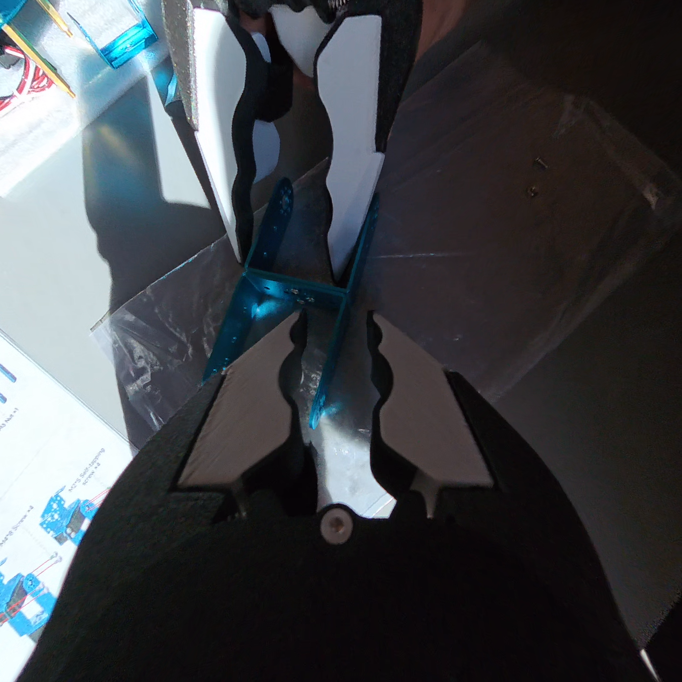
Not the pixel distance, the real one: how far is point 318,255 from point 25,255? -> ~19.8 cm
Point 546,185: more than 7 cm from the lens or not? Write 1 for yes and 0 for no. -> 1
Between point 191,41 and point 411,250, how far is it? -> ~13.4 cm
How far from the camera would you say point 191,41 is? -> ~11.8 cm
